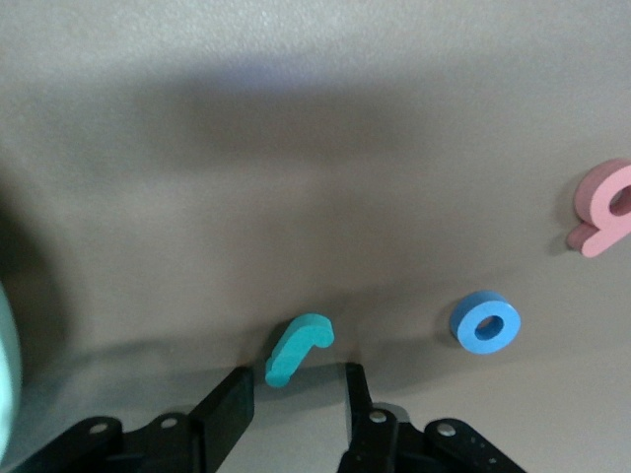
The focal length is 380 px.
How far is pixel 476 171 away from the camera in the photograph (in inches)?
4.98

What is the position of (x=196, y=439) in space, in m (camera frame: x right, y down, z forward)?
(-0.035, 0.057, 0.108)

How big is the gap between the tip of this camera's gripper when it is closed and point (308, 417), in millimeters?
16

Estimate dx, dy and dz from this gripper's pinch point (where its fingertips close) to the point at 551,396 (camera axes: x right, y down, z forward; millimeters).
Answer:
(118, 10, 10)

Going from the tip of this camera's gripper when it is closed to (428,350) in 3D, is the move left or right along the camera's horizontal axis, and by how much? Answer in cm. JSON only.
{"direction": "right", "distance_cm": 5.5}

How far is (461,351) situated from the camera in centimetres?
15.8

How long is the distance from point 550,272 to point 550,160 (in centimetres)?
4.5

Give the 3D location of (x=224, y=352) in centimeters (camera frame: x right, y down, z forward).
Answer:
(-3.6, 4.3, 14.7)

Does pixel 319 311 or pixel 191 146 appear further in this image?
pixel 319 311

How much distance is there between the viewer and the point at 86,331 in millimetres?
136

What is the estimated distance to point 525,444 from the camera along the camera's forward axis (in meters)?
0.187

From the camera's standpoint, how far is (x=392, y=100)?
115mm

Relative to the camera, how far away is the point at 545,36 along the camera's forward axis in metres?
0.111

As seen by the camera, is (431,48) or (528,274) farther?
(528,274)

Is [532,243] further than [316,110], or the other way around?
[532,243]

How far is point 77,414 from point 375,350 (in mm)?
122

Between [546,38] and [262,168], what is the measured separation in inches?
3.66

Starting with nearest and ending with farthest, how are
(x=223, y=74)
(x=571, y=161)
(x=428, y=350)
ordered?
(x=223, y=74), (x=571, y=161), (x=428, y=350)

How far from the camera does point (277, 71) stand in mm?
109

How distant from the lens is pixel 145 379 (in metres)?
0.148

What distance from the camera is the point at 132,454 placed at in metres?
0.104

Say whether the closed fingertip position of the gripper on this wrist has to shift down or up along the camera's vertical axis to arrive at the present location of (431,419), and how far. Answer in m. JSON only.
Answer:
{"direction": "down", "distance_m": 0.019}

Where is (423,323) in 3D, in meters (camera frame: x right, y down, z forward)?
(0.041, 0.033, 0.150)

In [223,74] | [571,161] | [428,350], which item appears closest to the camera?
[223,74]

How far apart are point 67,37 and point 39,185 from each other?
44 mm

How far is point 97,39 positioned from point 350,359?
136mm

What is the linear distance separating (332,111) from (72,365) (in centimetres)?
13.1
